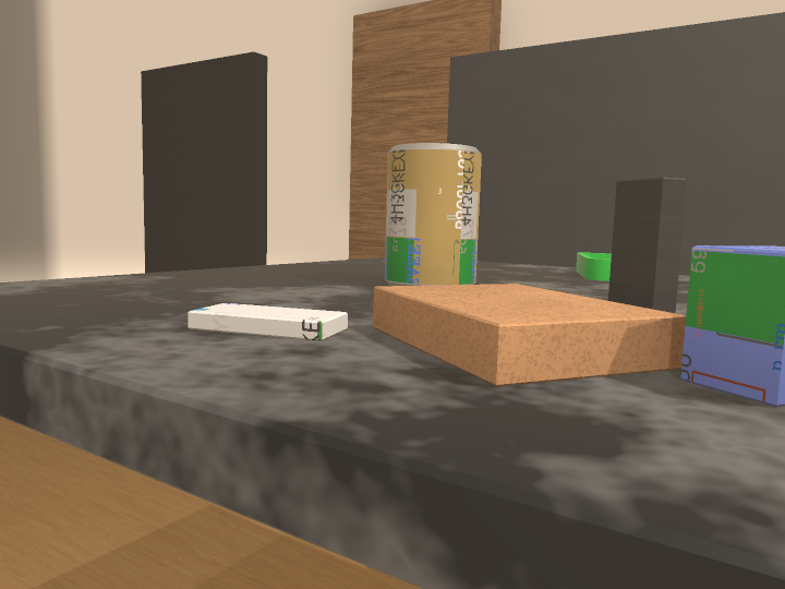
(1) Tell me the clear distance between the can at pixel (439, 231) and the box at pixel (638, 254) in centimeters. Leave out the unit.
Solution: 12.1
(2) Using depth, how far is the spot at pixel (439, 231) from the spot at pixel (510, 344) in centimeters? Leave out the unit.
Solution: 26.6
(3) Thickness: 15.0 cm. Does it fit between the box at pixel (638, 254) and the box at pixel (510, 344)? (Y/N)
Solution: N
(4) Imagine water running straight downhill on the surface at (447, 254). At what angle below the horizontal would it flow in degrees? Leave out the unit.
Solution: 90
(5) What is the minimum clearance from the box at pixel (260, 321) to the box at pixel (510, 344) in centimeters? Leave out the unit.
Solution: 1.3
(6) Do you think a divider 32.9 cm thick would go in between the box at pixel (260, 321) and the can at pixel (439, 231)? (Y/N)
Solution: N
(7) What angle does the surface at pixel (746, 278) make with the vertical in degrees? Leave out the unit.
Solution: 0
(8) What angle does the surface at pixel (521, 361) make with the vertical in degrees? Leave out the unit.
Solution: 0
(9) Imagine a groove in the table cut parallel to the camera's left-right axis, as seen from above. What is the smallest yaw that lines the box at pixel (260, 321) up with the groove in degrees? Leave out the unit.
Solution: 17
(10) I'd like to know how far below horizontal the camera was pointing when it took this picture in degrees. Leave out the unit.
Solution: 7
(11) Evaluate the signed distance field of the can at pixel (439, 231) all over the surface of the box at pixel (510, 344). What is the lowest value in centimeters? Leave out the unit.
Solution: 13.5
